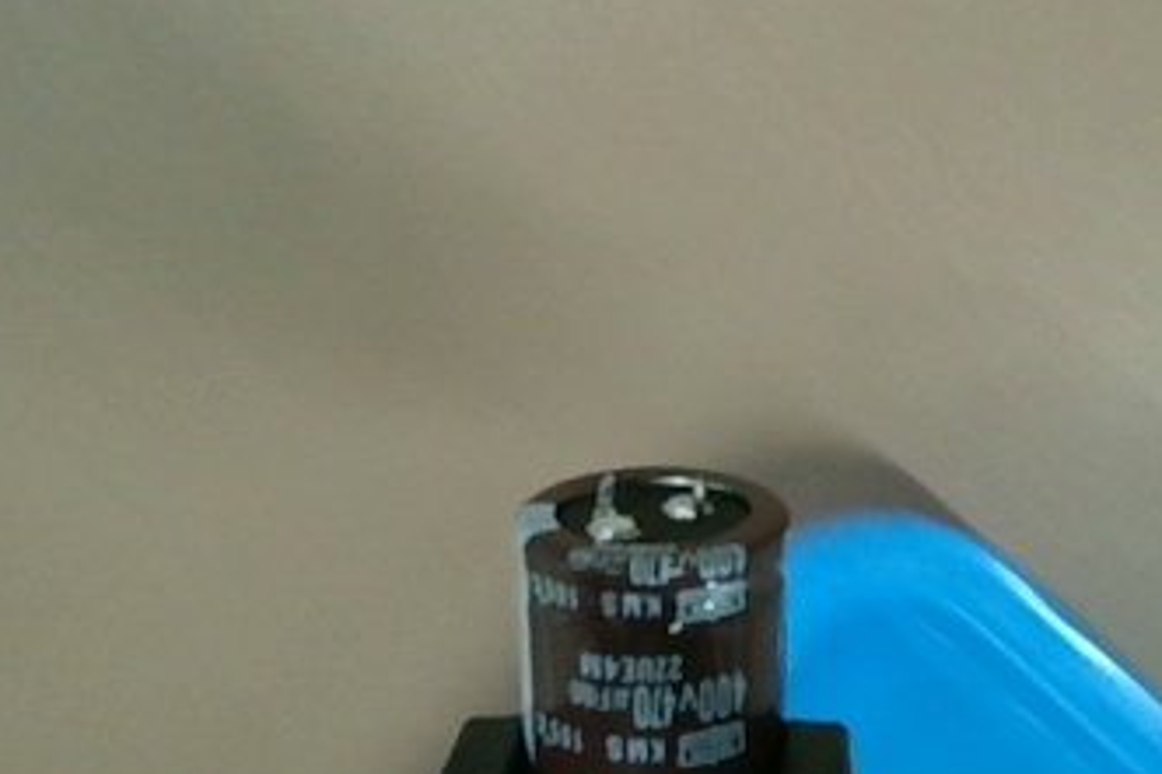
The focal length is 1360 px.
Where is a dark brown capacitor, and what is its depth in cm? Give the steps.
Pixel: (649, 688)
Edges: (526, 707), (778, 707)
Apparent span = 778 − 526 = 252 px
Physical span ≈ 2.8 cm
Depth = focal length × physical span / apparent span = 1360 × 2.8 / 252 = 15.1 cm
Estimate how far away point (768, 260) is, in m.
0.28
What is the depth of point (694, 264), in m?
0.28
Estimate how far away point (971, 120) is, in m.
0.28
